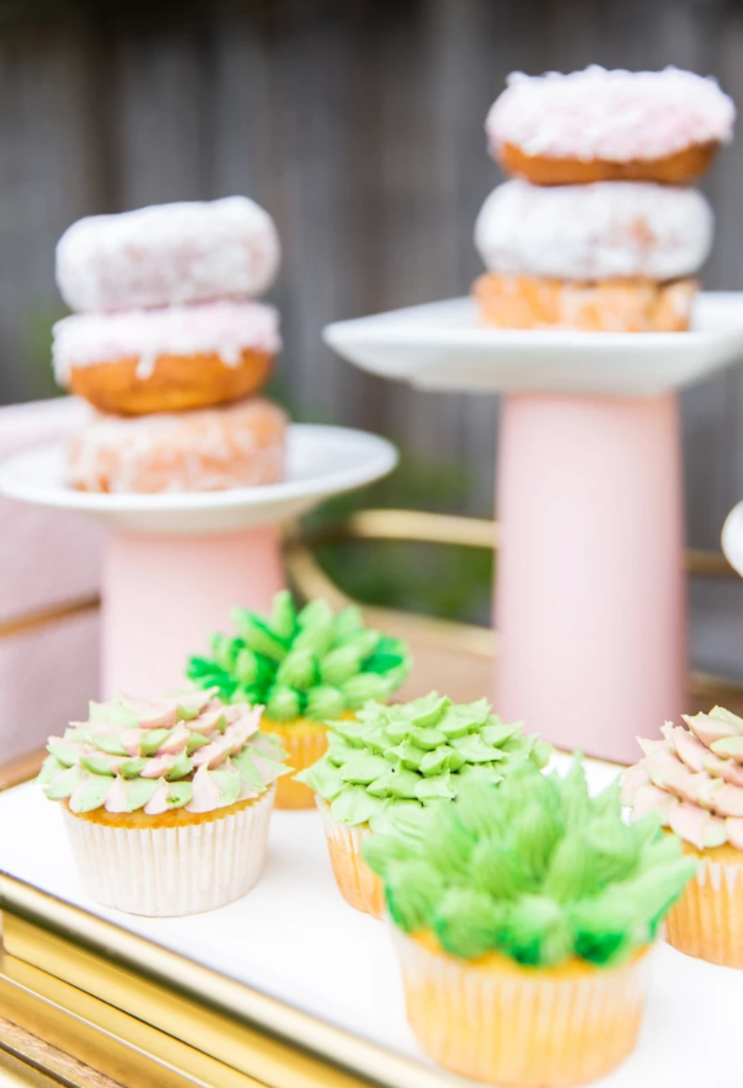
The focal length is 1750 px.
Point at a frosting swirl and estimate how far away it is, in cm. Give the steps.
Pixel: (530, 871)
Edge pixels: (366, 861), (686, 880)
Span in pixels = √((686 - 366)² + (880 - 861)²) = 321 px
Actual span ≈ 7.8 cm
Distance from the camera = focal length × actual span / span in pixels = 1750 × 7.8 / 321 = 42.5 cm
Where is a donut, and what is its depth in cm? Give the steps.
Pixel: (610, 127)
Edge pixels: (485, 128), (734, 122)
Span in pixels = √((734 - 485)² + (128 - 122)²) = 249 px
Actual span ≈ 8.9 cm
Distance from the camera = focal length × actual span / span in pixels = 1750 × 8.9 / 249 = 62.6 cm
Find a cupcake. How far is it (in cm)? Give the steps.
Pixel: (404, 775)
Edge pixels: (327, 829), (492, 714)
Span in pixels = √((492 - 327)² + (829 - 714)²) = 201 px
Actual span ≈ 5.7 cm
Distance from the camera = focal length × actual span / span in pixels = 1750 × 5.7 / 201 = 49.6 cm
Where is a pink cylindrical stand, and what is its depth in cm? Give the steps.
Pixel: (591, 570)
Edge pixels: (588, 397), (594, 753)
Span in pixels = √((594 - 588)² + (753 - 397)²) = 356 px
Actual span ≈ 14.1 cm
Distance from the camera = focal length × actual span / span in pixels = 1750 × 14.1 / 356 = 69.3 cm
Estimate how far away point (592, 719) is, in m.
0.693
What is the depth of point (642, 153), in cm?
62.3
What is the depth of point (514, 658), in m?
0.713
